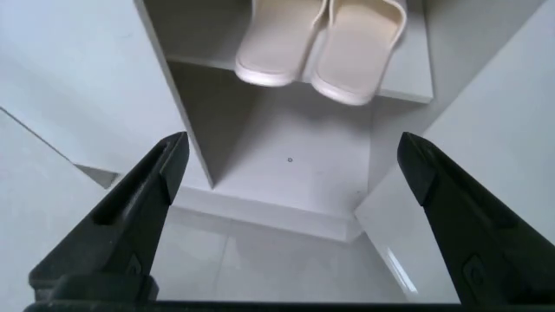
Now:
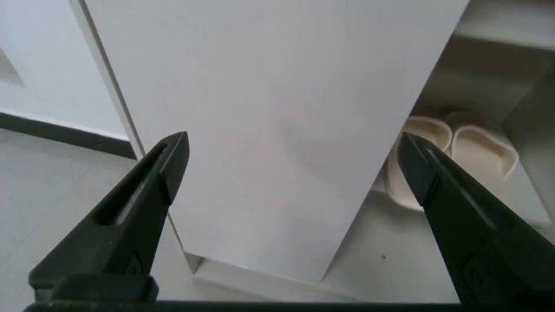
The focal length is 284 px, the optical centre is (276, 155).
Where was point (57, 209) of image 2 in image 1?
out of view
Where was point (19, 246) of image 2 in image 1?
out of view
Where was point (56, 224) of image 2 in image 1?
out of view
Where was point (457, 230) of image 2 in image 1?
on the gripper
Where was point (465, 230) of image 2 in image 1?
on the gripper
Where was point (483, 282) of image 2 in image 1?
on the gripper
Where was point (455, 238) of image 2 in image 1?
on the gripper
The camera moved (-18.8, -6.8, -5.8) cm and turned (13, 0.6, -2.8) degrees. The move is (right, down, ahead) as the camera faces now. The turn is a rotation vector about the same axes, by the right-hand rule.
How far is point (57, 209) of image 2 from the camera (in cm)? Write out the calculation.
Match in image 1: out of view, so can't triangulate
Depth by eye ≈ 73.5 cm
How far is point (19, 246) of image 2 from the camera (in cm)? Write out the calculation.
Match in image 1: out of view, so can't triangulate
Depth by eye ≈ 68.0 cm
